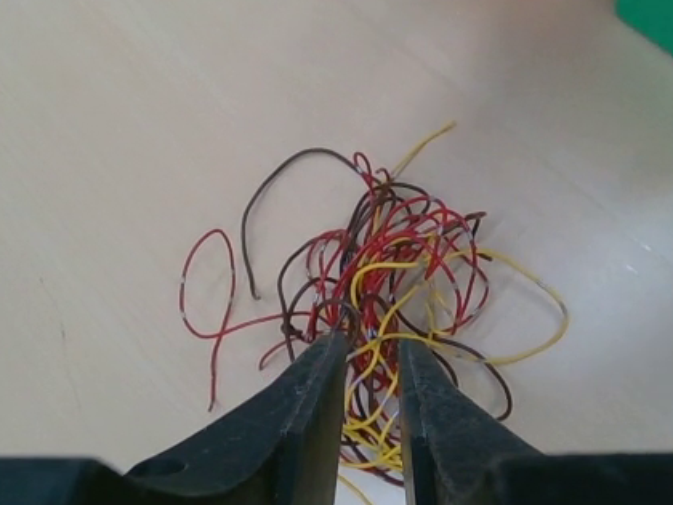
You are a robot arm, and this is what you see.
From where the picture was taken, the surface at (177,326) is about 30.0 cm away.
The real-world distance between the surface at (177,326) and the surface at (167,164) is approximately 8.3 cm.
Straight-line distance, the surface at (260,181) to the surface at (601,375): 17.6 cm.
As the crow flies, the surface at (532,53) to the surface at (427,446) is 23.8 cm.
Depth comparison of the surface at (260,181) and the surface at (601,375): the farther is the surface at (260,181).
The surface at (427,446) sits 8.4 cm from the camera.
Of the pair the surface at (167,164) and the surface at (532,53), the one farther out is the surface at (167,164).
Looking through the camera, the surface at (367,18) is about 31.0 cm away.
